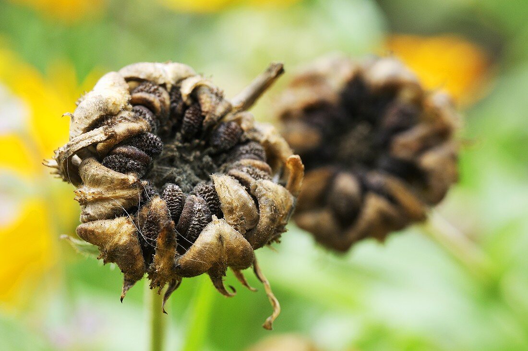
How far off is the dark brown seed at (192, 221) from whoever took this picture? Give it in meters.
Roughly 0.093 meters.
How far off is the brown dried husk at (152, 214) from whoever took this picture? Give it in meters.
Roughly 0.093 meters.
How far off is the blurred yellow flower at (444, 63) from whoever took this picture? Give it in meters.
Roughly 0.230 meters.
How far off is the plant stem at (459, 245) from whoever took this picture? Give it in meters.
Roughly 0.144 meters.
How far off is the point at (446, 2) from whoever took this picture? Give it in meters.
Roughly 0.279 meters.
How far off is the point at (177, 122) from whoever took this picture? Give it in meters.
Roughly 0.103 meters.
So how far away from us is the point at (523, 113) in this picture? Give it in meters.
Roughly 0.213 meters.
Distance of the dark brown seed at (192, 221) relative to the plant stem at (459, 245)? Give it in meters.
Roughly 0.064 meters.
